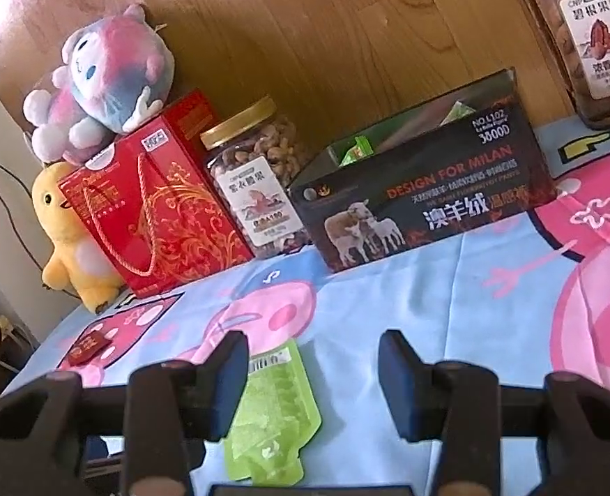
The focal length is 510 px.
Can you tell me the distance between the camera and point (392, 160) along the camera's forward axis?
375 mm

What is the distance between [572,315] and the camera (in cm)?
24.3

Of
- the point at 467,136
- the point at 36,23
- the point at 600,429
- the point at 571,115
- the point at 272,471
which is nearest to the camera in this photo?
the point at 600,429

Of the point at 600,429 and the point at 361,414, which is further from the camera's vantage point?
the point at 361,414

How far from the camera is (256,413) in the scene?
30.9cm

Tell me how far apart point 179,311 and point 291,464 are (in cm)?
32.1

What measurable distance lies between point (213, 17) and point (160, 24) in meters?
0.080

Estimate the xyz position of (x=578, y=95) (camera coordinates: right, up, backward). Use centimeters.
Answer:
(25.6, 14.0, -42.4)

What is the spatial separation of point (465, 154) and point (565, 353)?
0.173m

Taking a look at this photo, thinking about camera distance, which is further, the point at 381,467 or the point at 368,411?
the point at 368,411

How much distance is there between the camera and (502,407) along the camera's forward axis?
3.43 inches

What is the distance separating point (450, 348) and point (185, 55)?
20.40 inches

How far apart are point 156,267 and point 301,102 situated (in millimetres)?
275

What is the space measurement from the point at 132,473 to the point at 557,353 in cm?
22.4

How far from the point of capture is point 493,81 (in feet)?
1.391

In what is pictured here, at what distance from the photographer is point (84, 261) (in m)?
0.689

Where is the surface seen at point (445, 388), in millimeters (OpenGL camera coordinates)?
(26, -27, -93)

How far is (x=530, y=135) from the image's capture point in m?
0.332

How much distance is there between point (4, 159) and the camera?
83.3 centimetres

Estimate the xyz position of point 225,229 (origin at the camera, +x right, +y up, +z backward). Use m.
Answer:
(-0.089, 0.021, -0.581)

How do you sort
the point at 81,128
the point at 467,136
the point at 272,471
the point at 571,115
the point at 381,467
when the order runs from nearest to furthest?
the point at 381,467, the point at 272,471, the point at 467,136, the point at 571,115, the point at 81,128

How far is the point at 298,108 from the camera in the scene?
62.2 cm

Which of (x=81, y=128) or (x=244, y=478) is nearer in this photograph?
(x=244, y=478)
